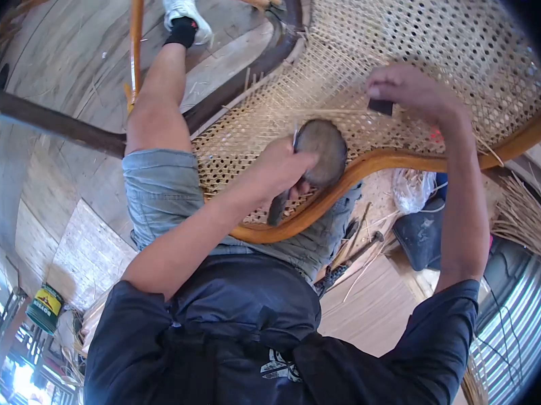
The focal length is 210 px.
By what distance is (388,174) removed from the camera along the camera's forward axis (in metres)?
0.480

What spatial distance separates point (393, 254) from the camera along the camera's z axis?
0.628 metres

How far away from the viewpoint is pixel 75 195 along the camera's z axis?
1.949 ft

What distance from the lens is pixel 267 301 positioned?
0.260 m

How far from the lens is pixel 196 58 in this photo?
502 mm

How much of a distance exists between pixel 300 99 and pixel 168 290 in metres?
0.377

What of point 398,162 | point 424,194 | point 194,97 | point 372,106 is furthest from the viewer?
point 194,97

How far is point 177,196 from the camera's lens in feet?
1.056

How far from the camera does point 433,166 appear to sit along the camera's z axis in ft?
0.961

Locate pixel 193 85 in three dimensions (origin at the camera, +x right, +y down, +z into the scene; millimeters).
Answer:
(-236, -373, 549)

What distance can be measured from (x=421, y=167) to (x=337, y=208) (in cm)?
18.5

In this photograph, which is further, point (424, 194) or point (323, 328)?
point (323, 328)

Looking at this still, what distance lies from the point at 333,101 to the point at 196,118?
26.8cm

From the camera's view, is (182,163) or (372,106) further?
(182,163)

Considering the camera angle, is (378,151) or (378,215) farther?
(378,215)

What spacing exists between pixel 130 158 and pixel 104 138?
0.072m

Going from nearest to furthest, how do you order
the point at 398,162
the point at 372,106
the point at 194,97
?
the point at 372,106 → the point at 398,162 → the point at 194,97

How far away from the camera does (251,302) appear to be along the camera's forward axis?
252 millimetres

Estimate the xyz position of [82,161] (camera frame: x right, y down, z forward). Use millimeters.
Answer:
(-745, -173, 562)

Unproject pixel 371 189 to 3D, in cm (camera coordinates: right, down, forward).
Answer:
(26.0, -3.5, 48.8)

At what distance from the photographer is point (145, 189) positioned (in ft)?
0.987

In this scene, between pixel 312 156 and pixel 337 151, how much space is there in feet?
0.218

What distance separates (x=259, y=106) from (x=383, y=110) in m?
0.228
